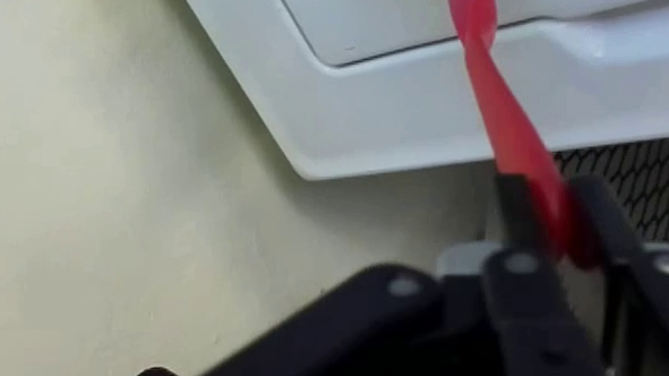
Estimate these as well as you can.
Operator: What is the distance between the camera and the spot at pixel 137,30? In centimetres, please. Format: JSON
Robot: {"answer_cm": 63.7}
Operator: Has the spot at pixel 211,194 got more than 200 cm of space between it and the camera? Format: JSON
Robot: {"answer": false}
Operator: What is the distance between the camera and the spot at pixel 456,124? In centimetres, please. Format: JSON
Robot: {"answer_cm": 50.8}
